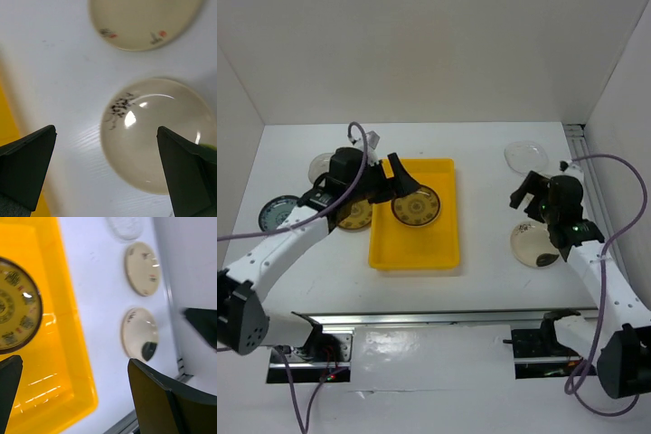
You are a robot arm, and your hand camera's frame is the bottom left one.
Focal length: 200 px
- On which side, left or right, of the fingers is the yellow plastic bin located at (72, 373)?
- left
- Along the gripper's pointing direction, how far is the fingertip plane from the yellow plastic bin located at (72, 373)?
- about 4.6 in
